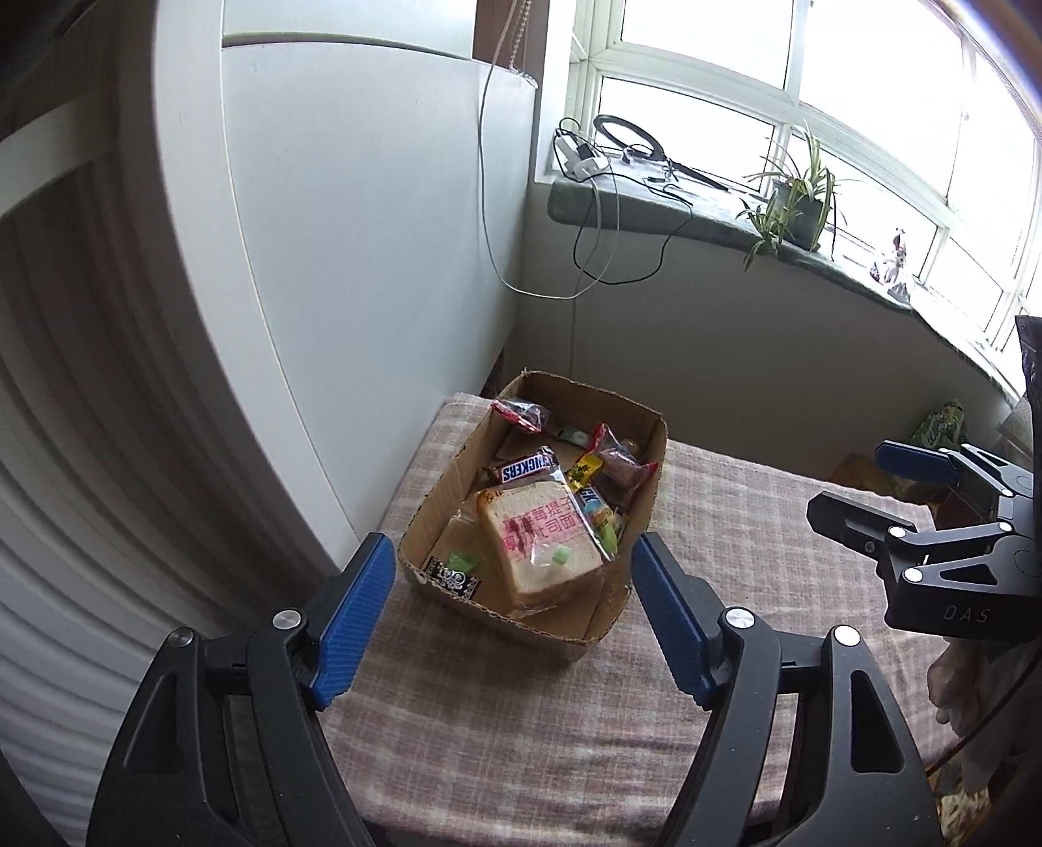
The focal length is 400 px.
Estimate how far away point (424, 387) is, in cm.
42.8
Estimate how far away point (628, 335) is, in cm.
78.2
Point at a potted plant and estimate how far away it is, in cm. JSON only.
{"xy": [801, 201], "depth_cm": 50.8}
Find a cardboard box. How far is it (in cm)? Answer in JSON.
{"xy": [580, 621], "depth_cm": 30.7}
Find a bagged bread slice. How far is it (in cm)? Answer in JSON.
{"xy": [551, 559], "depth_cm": 30.2}
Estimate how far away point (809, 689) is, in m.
0.056
